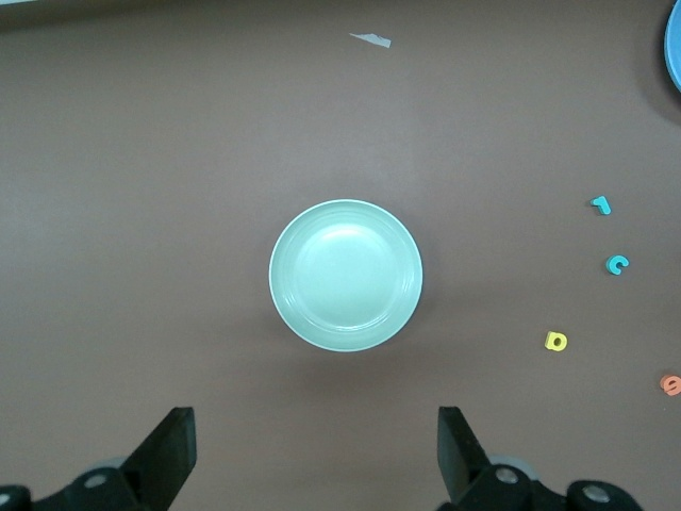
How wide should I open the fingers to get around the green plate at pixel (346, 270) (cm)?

approx. 19.6 cm

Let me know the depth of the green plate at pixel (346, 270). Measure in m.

approx. 0.545 m

